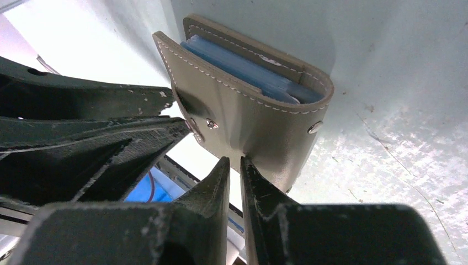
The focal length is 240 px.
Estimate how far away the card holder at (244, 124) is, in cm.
10.7
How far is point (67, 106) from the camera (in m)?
0.14
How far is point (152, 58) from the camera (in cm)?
16.4
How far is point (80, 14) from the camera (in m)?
0.19
